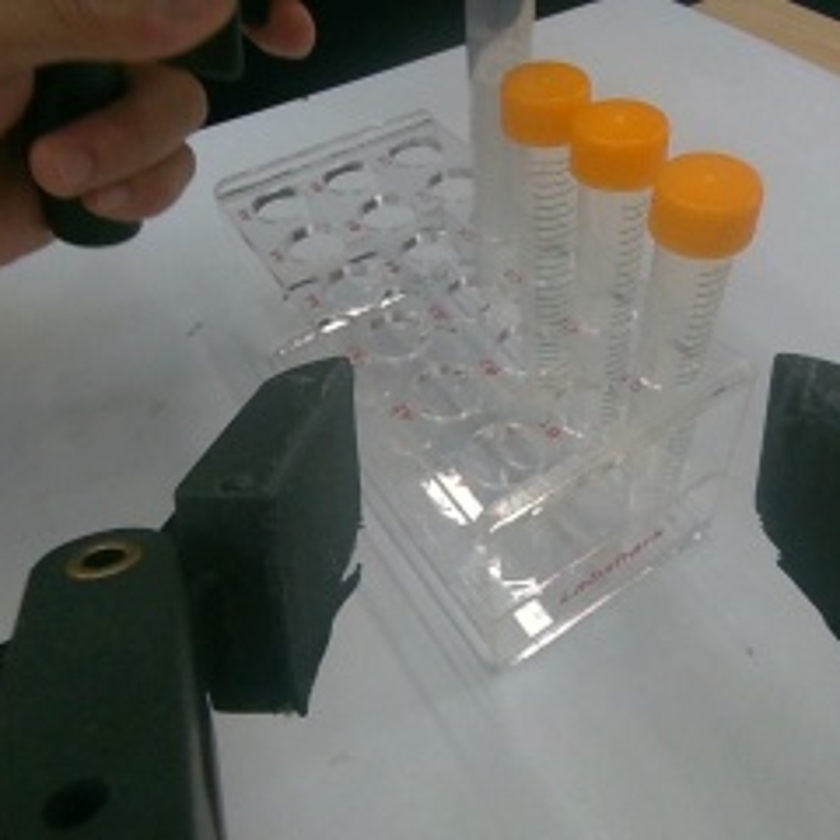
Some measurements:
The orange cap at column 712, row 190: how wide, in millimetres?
20

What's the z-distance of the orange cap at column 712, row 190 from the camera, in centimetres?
14.3

